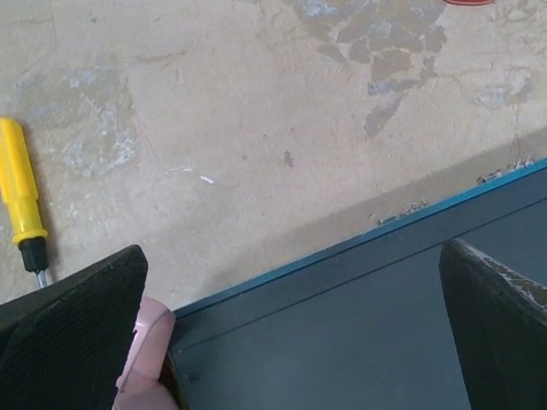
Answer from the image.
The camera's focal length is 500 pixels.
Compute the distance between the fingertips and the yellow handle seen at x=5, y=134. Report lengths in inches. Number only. 9.7
